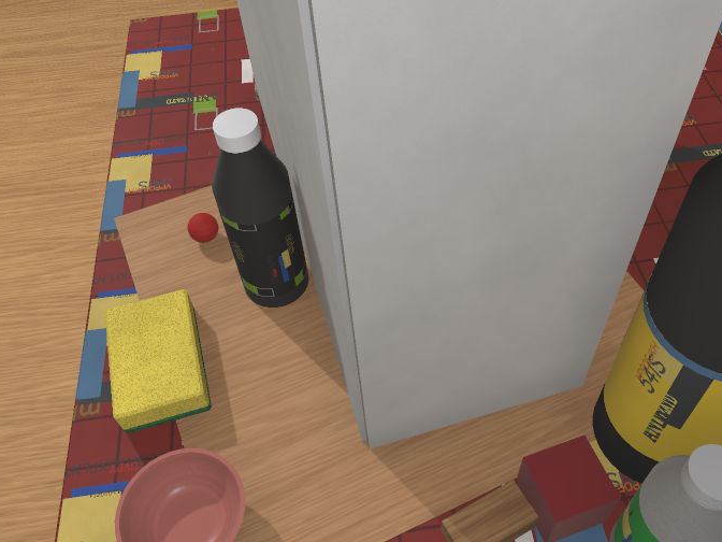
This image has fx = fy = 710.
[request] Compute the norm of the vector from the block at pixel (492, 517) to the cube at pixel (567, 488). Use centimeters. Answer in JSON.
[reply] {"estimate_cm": 5.3}
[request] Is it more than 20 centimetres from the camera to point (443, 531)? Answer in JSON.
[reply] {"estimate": true}
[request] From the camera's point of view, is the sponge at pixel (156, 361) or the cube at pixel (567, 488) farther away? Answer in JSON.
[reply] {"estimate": "sponge"}
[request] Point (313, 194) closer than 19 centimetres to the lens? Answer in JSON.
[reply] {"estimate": false}
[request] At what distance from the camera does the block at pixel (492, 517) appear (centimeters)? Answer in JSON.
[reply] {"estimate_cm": 45.8}
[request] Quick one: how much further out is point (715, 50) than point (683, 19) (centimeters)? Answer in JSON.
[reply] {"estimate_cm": 48.8}
